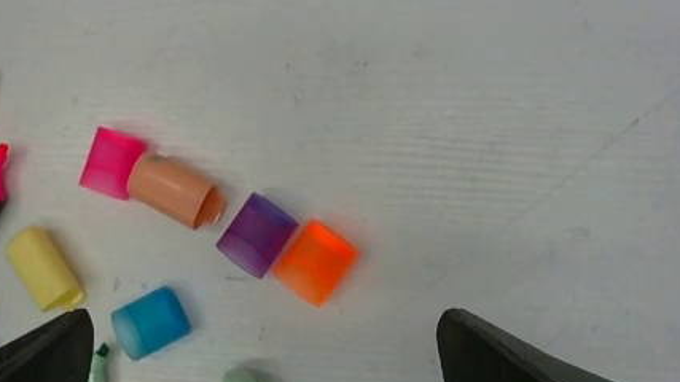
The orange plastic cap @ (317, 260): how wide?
2.6 cm
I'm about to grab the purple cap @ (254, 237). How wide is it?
2.4 cm
